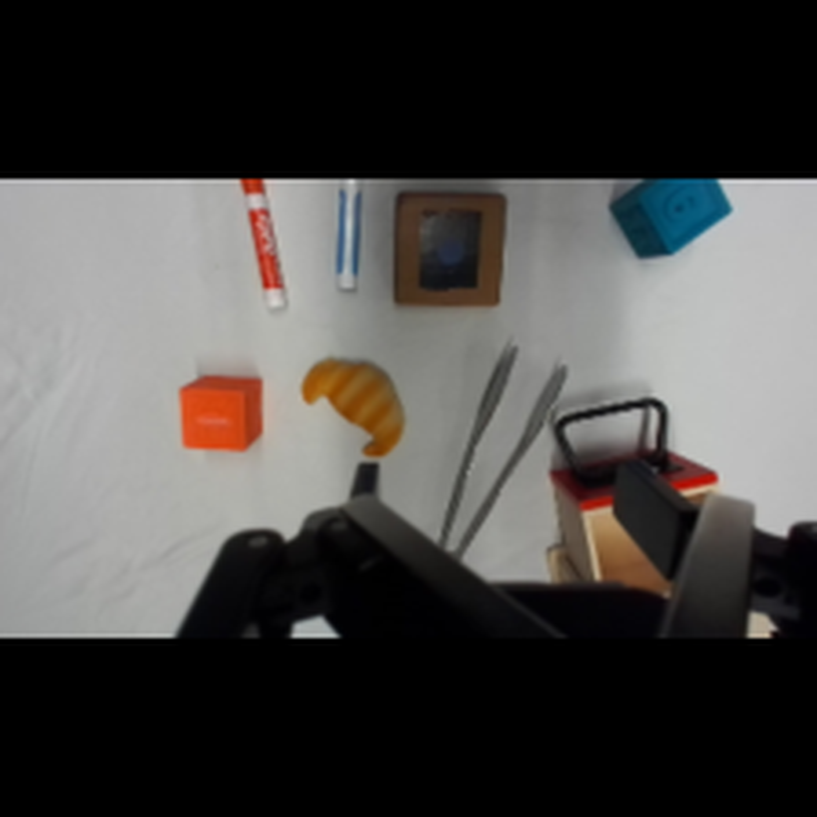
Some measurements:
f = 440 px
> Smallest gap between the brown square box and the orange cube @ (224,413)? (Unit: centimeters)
14.8
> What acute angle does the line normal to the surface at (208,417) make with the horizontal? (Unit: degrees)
88
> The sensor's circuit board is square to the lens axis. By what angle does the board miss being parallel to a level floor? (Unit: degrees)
15
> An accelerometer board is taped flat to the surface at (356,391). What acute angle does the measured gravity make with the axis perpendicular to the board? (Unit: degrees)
12
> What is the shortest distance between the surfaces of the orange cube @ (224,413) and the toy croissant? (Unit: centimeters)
4.0
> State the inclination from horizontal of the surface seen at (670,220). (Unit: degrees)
2
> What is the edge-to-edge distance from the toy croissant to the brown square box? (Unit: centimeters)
6.6
